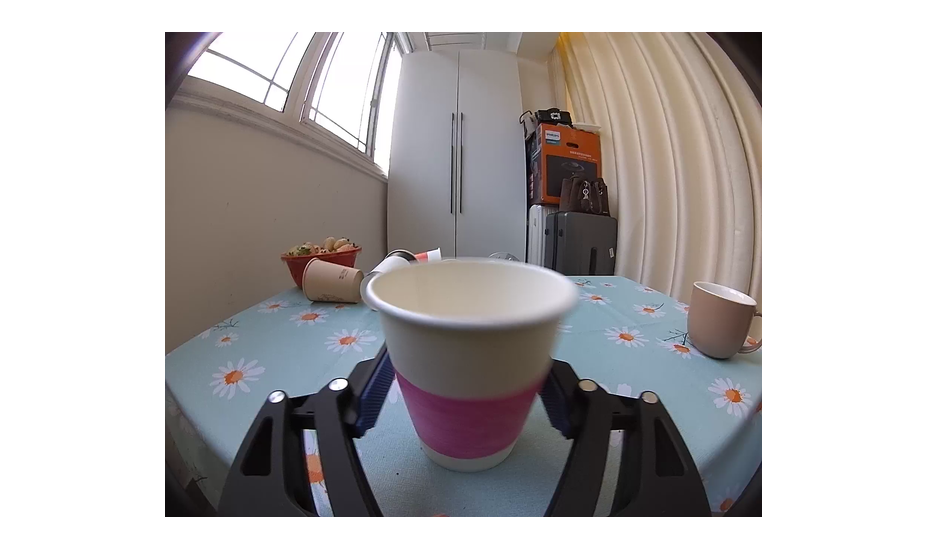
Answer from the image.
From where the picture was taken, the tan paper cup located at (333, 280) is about 298 mm away.
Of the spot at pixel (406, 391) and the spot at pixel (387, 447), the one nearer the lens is the spot at pixel (406, 391).
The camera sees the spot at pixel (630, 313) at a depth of 276 mm.
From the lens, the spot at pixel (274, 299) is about 314 mm away.
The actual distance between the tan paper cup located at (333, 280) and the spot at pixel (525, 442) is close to 313 mm.
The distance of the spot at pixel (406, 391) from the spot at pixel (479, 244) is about 1577 mm.
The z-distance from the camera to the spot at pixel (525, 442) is 101 mm.
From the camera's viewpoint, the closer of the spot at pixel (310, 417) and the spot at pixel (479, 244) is the spot at pixel (310, 417).
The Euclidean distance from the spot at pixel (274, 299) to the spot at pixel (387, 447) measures 382 mm.
